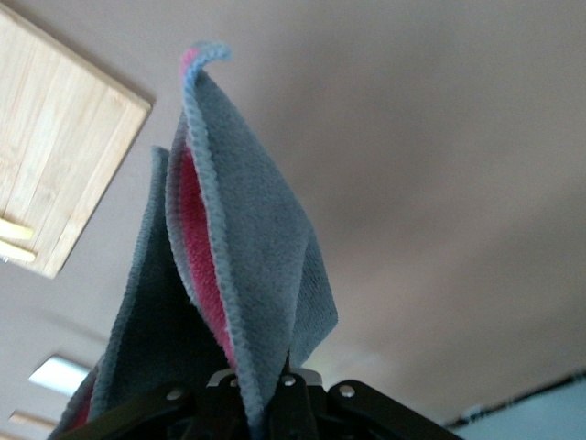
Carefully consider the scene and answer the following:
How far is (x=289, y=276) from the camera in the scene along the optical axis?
0.461 ft

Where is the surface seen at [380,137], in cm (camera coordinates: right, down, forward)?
(9.0, -8.9, 37.3)

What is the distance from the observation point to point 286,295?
134mm

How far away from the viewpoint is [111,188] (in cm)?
40.7

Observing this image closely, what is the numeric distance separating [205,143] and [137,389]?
104 mm

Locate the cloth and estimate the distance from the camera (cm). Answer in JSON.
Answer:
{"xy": [247, 247], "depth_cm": 12.2}

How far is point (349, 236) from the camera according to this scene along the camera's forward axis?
455 mm

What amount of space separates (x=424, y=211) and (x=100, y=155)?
37.2 centimetres

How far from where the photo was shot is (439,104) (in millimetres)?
350

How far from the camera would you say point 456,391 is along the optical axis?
2.231ft

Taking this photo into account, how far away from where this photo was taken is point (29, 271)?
49.8 centimetres

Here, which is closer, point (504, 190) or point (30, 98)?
point (30, 98)

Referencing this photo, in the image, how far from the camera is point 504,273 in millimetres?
485

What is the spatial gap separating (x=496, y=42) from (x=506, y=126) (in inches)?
3.40

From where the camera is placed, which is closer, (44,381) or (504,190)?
(504,190)

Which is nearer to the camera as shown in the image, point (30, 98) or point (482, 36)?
point (482, 36)

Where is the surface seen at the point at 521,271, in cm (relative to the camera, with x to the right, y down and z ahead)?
(31.0, 6.9, 48.2)

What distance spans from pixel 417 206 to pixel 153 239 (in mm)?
346
